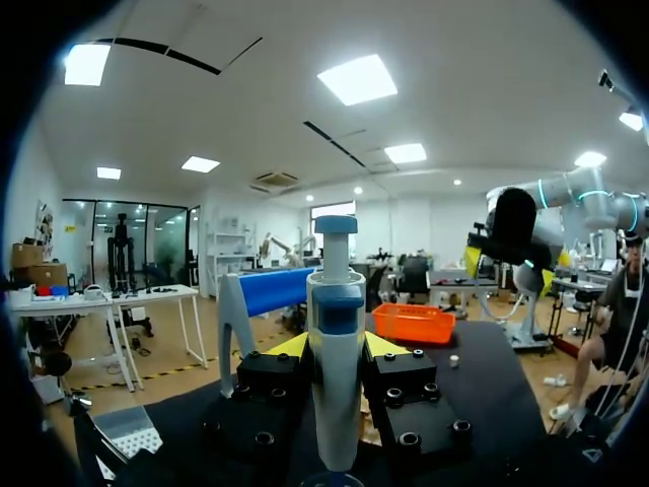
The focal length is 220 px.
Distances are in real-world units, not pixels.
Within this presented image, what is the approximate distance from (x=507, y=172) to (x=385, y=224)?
11.096ft

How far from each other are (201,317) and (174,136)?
9.121 feet

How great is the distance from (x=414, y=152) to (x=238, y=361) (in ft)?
11.976

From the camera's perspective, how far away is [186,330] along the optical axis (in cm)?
229.1

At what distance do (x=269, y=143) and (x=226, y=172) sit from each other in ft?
4.799

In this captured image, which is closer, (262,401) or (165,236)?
(262,401)

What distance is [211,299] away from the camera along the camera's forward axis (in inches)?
158.63

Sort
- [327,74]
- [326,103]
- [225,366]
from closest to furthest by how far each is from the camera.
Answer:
[225,366] → [327,74] → [326,103]

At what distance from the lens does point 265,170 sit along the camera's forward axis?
3785 millimetres

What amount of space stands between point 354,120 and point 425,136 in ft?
3.486

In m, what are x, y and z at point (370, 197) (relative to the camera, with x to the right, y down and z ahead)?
(0.929, -1.517, 5.557)

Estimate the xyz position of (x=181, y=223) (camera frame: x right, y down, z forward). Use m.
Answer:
(-4.190, -0.831, 4.705)

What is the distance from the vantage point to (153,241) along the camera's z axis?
13.172 feet

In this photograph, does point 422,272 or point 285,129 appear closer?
point 285,129

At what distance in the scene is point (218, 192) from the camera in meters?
4.360

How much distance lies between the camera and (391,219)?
547.7 cm

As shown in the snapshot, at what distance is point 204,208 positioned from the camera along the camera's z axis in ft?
13.937

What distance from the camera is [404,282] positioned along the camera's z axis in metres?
3.169

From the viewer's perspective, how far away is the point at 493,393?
300mm

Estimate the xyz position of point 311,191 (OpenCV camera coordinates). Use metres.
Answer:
(-0.568, -1.501, 4.963)

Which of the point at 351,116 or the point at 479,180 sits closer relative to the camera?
the point at 351,116

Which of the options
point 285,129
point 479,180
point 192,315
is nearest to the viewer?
point 285,129

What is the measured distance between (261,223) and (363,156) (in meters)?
3.311
